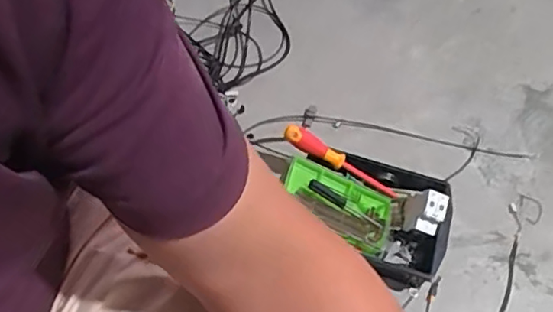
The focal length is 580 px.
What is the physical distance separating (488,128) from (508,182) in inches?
4.48

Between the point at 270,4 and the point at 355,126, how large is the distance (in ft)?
1.092

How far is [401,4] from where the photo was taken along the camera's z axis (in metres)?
1.244

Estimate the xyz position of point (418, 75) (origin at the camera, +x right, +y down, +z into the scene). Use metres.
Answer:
(0.279, -0.158, 1.131)

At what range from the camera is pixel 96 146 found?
265mm

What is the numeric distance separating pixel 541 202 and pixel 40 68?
1.005 metres

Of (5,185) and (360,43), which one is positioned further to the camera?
(360,43)

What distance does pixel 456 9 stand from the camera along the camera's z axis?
1212 millimetres

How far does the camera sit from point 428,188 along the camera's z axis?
963mm

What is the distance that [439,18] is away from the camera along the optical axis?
1.237 meters

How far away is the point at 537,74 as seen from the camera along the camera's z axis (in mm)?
1211

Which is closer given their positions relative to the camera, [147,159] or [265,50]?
[147,159]

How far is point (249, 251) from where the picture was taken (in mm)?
337

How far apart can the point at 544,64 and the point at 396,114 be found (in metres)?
0.356

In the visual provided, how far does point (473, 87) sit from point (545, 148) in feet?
0.610

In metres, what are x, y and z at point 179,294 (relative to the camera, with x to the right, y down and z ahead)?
(-0.066, 0.095, 0.397)

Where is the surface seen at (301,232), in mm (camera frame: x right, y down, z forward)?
(15, 45, 338)

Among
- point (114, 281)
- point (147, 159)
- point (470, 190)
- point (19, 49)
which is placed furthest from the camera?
point (470, 190)

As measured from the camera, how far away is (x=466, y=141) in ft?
3.613

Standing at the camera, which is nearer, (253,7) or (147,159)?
(147,159)

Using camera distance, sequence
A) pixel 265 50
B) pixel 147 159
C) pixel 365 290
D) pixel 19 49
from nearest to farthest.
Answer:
pixel 19 49
pixel 147 159
pixel 365 290
pixel 265 50

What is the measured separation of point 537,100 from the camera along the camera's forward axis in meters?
1.163
